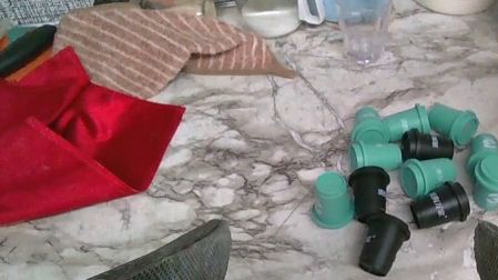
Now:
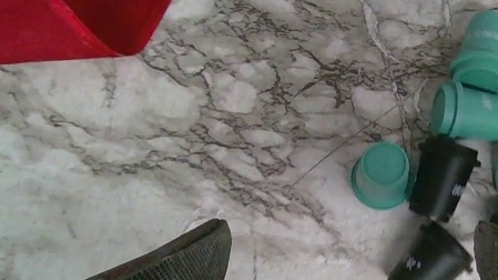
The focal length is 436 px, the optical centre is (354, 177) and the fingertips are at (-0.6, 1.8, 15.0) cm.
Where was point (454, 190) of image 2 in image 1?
[378, 192]
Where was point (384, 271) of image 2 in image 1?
[355, 265]
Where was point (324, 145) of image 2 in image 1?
[288, 206]
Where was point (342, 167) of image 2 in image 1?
[304, 215]
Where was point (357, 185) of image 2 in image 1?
[317, 213]
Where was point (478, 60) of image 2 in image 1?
[365, 125]
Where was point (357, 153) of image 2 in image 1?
[312, 202]
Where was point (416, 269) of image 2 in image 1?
[373, 238]
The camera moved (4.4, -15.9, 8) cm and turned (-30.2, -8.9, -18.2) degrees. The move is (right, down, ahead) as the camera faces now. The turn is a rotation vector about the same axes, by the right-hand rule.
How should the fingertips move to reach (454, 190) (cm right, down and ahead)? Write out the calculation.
In image 1: (378, 192)
Lens distortion: small
Corrected for the turn = (378, 192) rotated by (30.2, 8.9, 18.2) degrees = (489, -35)
Shift in y = -35 - 190 = -225 px
Pixels from centre = -35 - 177 = -212 px
Depth = (focal length * move down - pixels from centre * move ahead) / shift = (436 * (-15.9) - (-212) * 8) / (-225) = (-6932.4 - (-1696)) / (-225) = -5236.4 / (-225) = 23.3 cm
Right of the camera = (x - centre x) * depth / focal length = (454 - 354) * 23.3 / 436 = 5.3 cm
Down from the camera = (y - centre y) * depth / focal length = (190 - 177) * 23.3 / 436 = 0.7 cm
Offset = (right, down, depth) - fingertips = (5.3, 0.7, 23.3) - (-0.6, 1.8, 15.0) = (5.9, -1.1, 8.3) cm
Is that point where the fingertips would close? no
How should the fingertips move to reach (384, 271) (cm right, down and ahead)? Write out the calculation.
In image 1: (355, 265)
Lens distortion: small
Corrected for the turn = (355, 265) rotated by (30.2, 8.9, 18.2) degrees = (434, 39)
Shift in y = 39 - 271 = -232 px
Pixels from centre = 39 - 177 = -138 px
Depth = (focal length * move down - pixels from centre * move ahead) / shift = (436 * (-15.9) - (-138) * 8) / (-232) = (-6932.4 - (-1104)) / (-232) = -5828.4 / (-232) = 25.1 cm
Right of the camera = (x - centre x) * depth / focal length = (384 - 354) * 25.1 / 436 = 1.7 cm
Down from the camera = (y - centre y) * depth / focal length = (271 - 177) * 25.1 / 436 = 5.4 cm
Offset = (right, down, depth) - fingertips = (1.7, 5.4, 25.1) - (-0.6, 1.8, 15.0) = (2.3, 3.6, 10.1) cm
Is that point where the fingertips would close? no
